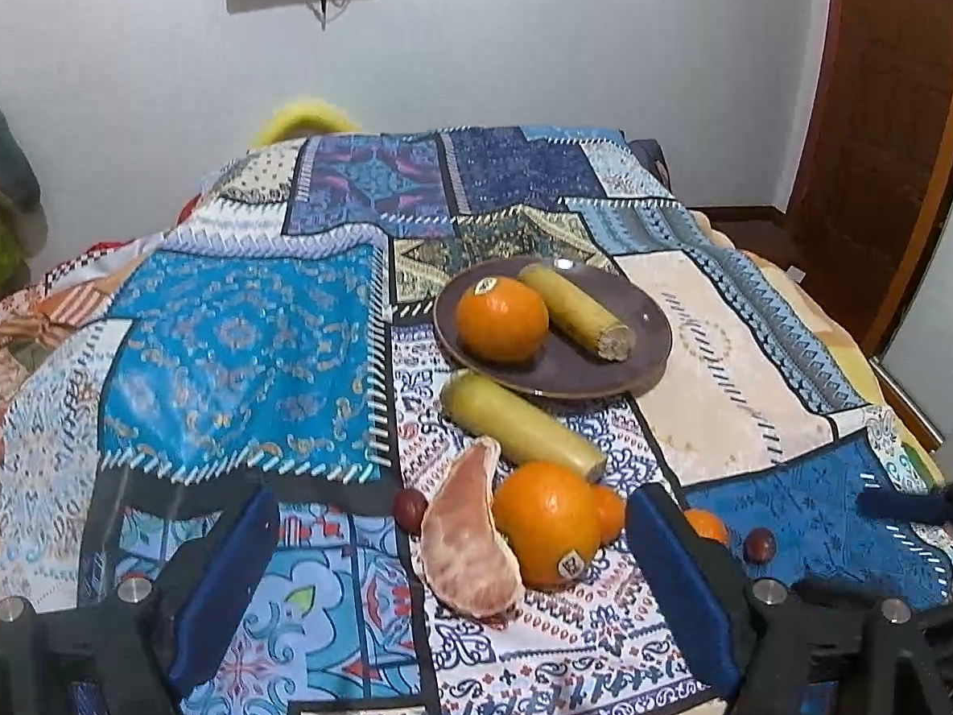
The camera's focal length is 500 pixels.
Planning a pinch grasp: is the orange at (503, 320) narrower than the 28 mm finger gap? No
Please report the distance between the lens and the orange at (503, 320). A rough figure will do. 335 mm
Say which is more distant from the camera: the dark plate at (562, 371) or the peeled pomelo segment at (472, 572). The dark plate
